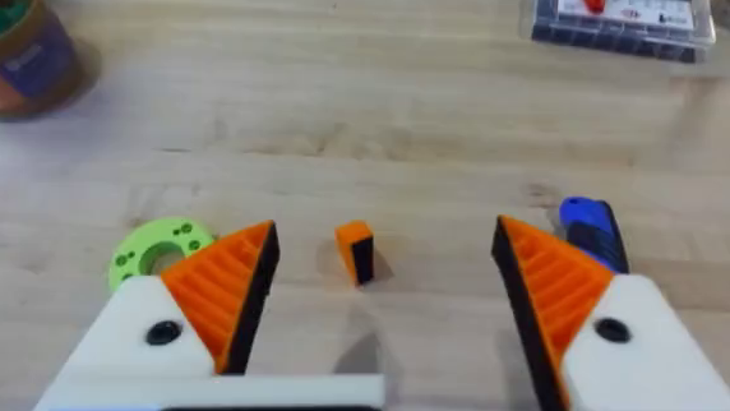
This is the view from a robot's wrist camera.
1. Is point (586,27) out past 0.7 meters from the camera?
No
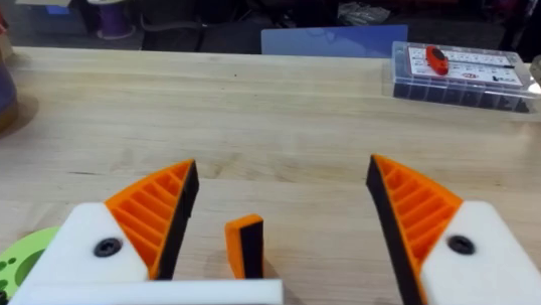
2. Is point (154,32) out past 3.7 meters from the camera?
No
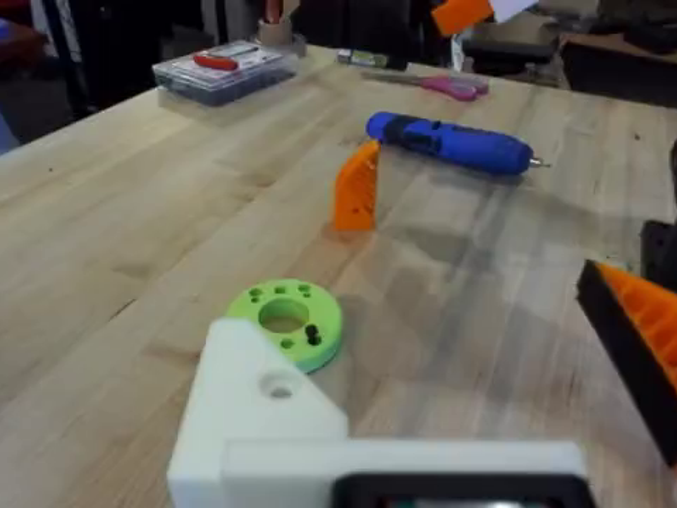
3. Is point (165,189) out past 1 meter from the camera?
No
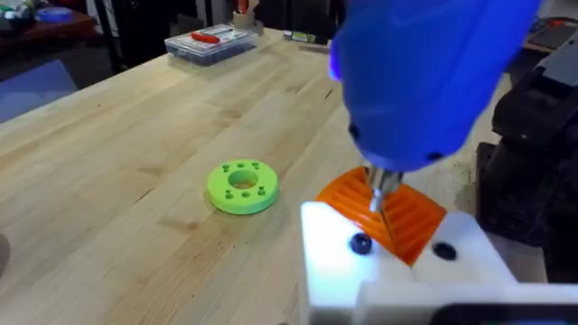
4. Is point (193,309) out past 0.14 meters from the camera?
Yes
